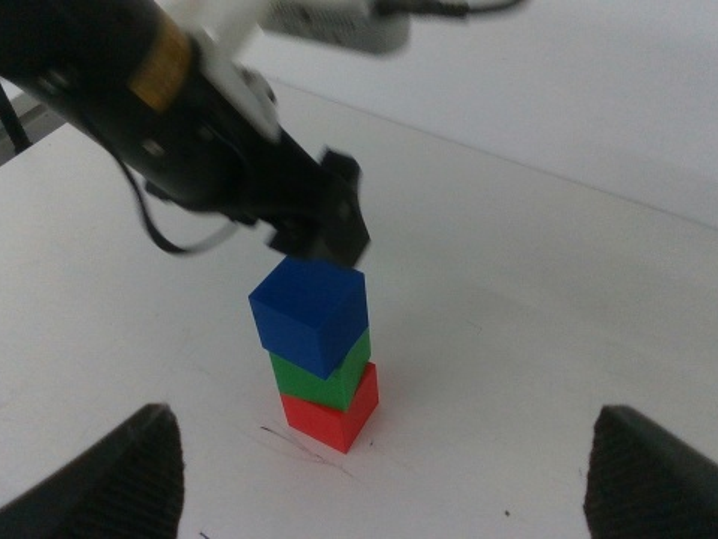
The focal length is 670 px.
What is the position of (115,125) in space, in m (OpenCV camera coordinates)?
(-0.084, -0.050, 0.232)

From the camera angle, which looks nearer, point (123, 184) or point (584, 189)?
point (584, 189)

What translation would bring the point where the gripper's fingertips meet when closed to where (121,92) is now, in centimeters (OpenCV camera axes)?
(-8.2, -9.1, 10.3)

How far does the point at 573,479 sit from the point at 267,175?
1.016 feet

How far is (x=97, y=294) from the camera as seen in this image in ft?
1.981

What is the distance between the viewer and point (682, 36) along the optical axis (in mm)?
530

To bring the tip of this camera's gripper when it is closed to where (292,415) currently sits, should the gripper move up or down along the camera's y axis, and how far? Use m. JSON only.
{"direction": "down", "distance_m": 0.072}

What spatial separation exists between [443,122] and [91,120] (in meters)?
0.534

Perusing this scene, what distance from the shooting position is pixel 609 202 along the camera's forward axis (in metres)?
0.643

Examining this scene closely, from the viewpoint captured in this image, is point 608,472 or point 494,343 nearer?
point 608,472

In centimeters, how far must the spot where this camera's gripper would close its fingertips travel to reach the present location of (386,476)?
36.5

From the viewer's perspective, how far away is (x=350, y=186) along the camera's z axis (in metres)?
0.297

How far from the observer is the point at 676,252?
59.5 centimetres

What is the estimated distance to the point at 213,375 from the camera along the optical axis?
21.09 inches

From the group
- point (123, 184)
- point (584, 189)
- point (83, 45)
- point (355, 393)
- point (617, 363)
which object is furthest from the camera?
point (123, 184)

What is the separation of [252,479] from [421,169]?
0.364 metres

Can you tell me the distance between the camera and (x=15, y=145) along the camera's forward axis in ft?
2.750

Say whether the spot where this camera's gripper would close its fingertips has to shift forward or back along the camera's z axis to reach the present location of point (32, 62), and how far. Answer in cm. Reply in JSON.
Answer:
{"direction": "forward", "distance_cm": 8.2}

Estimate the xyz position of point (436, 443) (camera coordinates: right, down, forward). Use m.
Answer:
(0.055, 0.124, 0.481)

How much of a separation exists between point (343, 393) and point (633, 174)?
37.0 cm

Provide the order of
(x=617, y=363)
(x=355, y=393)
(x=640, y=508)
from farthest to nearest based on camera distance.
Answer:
(x=617, y=363) → (x=355, y=393) → (x=640, y=508)

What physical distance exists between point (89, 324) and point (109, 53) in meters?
0.415

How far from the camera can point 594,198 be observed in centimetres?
65.0

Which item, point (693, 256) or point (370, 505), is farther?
point (693, 256)

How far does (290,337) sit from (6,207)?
0.461 metres

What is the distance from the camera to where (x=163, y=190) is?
0.928ft

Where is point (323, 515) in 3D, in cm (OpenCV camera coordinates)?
(-2.3, 16.4, 45.0)
